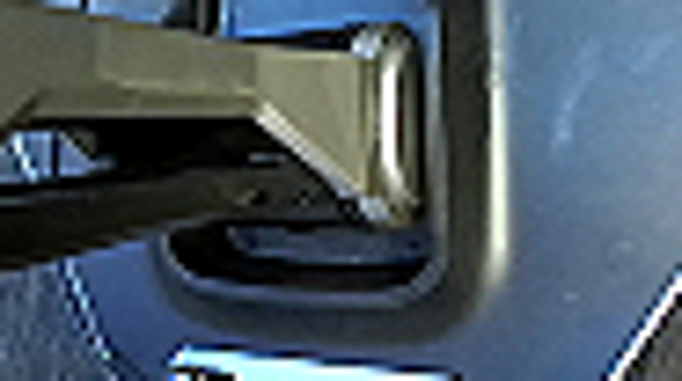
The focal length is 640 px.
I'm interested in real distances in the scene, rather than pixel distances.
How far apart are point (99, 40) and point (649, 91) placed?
1.000ft

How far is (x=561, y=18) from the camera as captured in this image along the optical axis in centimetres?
38.5

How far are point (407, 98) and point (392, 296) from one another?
4.93 inches

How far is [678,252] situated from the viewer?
1.185ft

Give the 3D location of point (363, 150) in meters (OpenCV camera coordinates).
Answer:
(0.012, -0.022, 0.342)

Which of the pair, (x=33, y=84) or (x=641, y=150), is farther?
(x=641, y=150)

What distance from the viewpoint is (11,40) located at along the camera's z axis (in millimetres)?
168

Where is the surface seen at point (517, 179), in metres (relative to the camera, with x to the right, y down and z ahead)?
(0.107, -0.007, 0.394)

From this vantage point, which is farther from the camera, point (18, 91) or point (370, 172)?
point (370, 172)

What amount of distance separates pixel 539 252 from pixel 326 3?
23.7cm

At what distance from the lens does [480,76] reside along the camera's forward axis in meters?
0.400

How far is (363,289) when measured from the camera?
418mm

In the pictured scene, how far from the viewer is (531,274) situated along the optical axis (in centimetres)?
39.1

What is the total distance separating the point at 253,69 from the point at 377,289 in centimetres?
19.1

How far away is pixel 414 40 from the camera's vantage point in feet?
1.252

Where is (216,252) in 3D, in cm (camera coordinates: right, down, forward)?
(-9.4, 4.7, 48.6)

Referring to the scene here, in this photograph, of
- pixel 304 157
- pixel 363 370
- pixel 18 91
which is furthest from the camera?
pixel 363 370

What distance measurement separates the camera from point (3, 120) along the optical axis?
0.545 feet

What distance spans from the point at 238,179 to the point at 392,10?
0.763 ft

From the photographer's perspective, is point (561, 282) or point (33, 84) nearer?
point (33, 84)

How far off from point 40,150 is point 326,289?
0.987 feet

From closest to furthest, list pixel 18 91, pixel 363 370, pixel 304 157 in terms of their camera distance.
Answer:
pixel 18 91 → pixel 304 157 → pixel 363 370

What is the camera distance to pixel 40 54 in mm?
176
